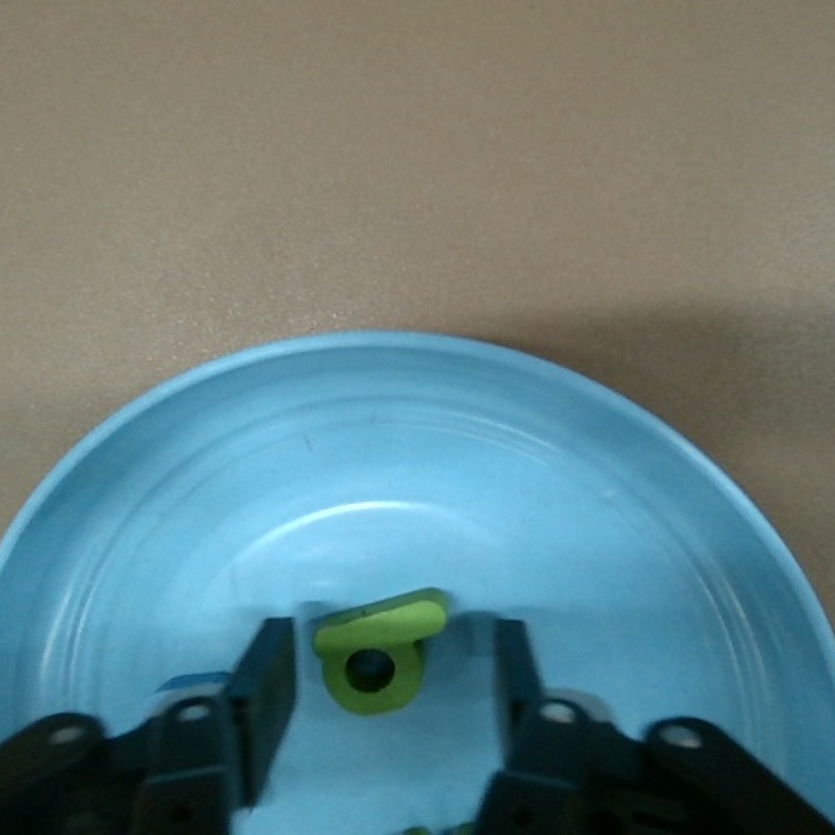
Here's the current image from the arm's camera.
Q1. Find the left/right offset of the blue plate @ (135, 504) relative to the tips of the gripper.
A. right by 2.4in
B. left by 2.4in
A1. B

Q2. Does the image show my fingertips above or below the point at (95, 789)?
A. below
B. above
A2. B

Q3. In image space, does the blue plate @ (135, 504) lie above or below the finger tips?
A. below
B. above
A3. B

